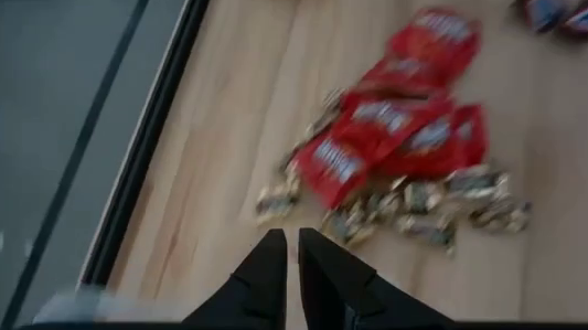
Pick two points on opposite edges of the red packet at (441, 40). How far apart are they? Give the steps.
Real size ≈ 7.2 cm
Opposite edges: (410, 23), (472, 57)
Apparent size = √((472 - 410)² + (57 - 23)²) = 71 px
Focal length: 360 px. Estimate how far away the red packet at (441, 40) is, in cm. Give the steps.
Depth = focal length · real size / apparent size = 360 · 7.2 / 71 = 36.5 cm
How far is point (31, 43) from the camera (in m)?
2.030
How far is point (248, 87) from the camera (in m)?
0.434
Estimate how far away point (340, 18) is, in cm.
42.9
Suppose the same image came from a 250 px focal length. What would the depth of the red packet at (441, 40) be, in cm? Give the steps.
Depth = focal length · real size / apparent size = 250 · 7.2 / 71 = 25.4 cm
